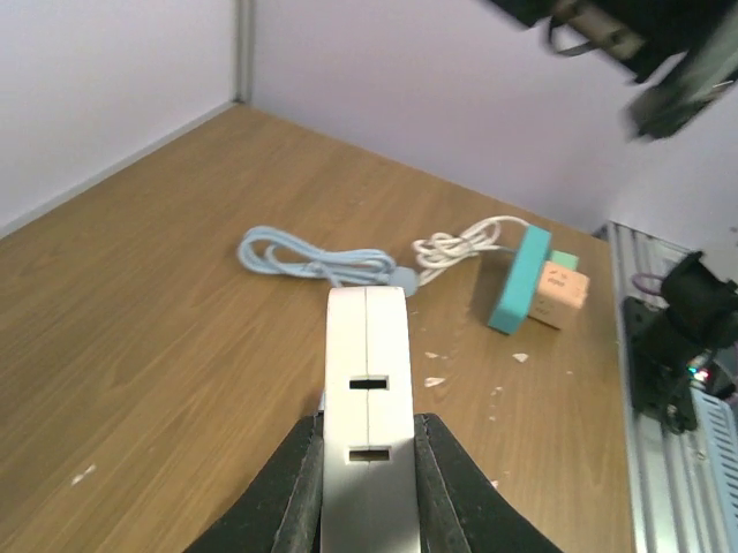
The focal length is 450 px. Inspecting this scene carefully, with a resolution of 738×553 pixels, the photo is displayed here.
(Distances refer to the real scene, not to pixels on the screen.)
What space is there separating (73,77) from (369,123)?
0.463 metres

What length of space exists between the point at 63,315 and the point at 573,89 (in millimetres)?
741

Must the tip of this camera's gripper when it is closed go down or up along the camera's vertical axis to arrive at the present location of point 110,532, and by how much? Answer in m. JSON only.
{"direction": "down", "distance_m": 0.147}

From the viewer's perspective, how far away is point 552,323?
0.562 meters

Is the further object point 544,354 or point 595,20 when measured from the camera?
point 544,354

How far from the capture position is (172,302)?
0.479 meters

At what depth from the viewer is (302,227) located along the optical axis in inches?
24.19

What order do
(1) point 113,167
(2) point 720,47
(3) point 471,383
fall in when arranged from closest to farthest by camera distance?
(2) point 720,47
(3) point 471,383
(1) point 113,167

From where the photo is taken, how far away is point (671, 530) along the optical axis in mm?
411

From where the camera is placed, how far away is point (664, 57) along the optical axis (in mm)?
178

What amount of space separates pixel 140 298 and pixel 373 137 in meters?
0.528

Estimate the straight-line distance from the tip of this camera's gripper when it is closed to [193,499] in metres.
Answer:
0.317

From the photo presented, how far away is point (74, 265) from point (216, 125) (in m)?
0.377

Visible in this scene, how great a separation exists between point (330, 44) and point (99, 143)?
404 mm

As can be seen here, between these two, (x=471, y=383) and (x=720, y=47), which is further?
(x=471, y=383)

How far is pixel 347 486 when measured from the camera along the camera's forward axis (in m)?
0.076

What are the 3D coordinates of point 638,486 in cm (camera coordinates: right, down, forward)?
(26.4, 20.1, 43.6)

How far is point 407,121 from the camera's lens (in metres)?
0.802

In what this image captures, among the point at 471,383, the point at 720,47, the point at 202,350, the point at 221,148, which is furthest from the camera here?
the point at 221,148

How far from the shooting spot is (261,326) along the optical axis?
48.1cm

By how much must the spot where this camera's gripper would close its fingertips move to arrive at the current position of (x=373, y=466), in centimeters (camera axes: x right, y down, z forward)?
(0.0, -0.2, -1.7)

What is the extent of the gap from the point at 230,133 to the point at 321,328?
43.5cm

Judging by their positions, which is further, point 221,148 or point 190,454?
point 221,148

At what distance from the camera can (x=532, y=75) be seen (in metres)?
0.696

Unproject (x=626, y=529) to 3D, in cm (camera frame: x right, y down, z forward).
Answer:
(23.3, 22.3, 40.3)

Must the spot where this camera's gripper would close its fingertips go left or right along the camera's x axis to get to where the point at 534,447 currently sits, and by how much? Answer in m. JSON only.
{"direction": "right", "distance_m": 0.164}

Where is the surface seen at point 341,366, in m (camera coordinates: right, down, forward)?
(-0.005, 0.016, 0.086)
